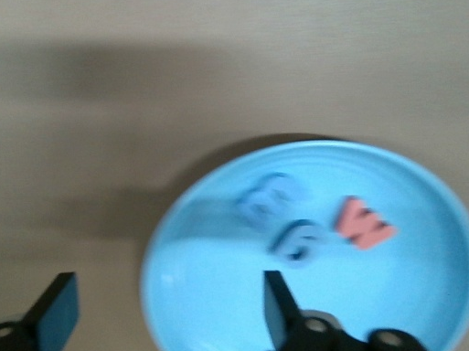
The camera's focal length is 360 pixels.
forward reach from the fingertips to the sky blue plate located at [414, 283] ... 5.7 cm.
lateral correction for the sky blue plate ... Right: 15.3 cm.
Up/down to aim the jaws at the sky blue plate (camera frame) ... Down.
